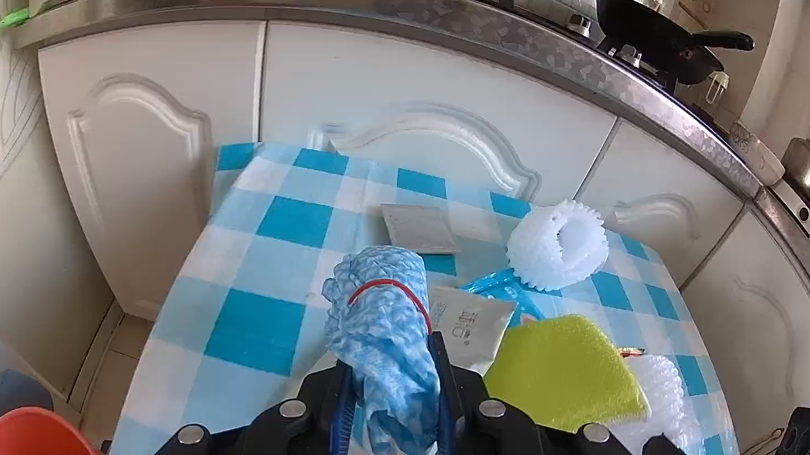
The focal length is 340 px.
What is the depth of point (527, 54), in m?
0.267
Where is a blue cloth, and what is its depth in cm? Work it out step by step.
Position in the image: (377, 335)
Endpoints: (343, 361), (428, 351)
Size in the image = sqrt((428 - 343)^2 + (361 - 351)^2) = 86 px
True size: about 2.5 cm
Distance = focal length * true size / size in the image = 340 * 2.5 / 86 = 9.9 cm
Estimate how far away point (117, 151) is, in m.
0.352
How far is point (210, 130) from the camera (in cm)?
34.9
